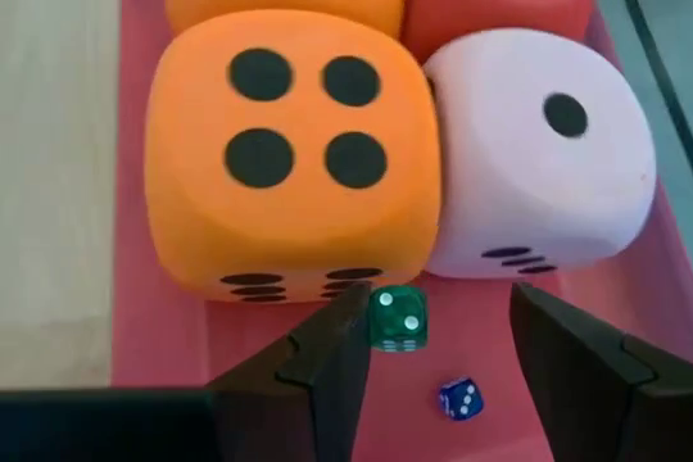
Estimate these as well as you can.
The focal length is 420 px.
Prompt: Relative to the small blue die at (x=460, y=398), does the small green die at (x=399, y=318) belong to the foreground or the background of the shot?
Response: the foreground

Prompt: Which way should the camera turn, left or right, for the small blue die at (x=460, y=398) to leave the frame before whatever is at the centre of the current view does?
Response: left

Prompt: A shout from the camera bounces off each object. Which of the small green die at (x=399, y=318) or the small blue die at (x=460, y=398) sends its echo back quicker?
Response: the small green die

